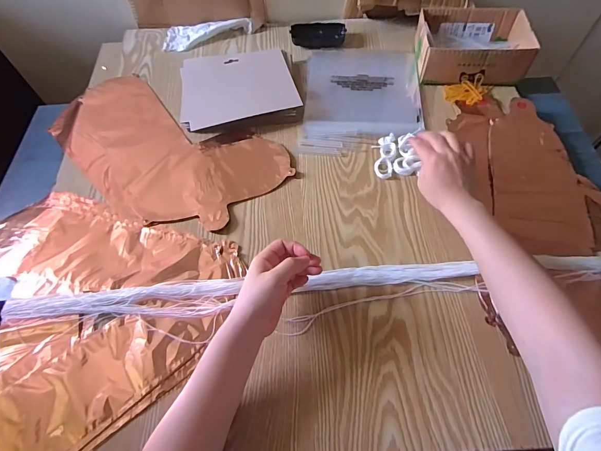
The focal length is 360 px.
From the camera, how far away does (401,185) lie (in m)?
0.559

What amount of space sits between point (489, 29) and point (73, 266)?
0.838 metres

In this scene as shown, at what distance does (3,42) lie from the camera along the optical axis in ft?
2.863

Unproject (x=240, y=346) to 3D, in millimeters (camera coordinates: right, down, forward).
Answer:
(-62, 125, 370)

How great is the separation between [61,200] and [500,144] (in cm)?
71.4

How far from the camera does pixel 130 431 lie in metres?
0.404

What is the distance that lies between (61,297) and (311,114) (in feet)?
1.557

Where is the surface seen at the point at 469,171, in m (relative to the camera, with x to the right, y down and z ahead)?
(0.231, -0.074, 0.486)

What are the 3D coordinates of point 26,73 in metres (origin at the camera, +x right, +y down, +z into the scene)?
(-0.715, -0.396, 0.930)

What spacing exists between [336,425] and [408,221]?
0.290 meters

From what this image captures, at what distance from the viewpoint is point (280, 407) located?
40.9cm

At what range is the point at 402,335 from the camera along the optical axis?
446 millimetres

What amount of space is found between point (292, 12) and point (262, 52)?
170 millimetres

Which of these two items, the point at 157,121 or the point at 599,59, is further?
the point at 599,59

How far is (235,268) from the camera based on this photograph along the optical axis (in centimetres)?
49.5

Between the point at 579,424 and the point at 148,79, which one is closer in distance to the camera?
the point at 579,424

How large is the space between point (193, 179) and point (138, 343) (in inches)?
10.23

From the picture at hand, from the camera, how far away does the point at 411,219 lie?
0.529 metres

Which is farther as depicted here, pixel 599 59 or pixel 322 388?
pixel 599 59

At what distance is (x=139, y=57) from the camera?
745 mm

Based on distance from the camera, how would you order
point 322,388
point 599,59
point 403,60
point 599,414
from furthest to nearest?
point 599,59, point 403,60, point 322,388, point 599,414

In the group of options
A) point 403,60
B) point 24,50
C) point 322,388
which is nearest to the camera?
point 322,388

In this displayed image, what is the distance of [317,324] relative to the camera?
0.456 m
